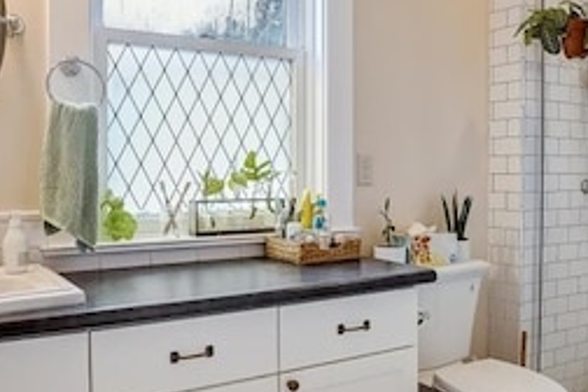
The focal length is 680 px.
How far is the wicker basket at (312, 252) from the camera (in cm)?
230.5
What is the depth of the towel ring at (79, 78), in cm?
202.5
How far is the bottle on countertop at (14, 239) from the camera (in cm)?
186.1
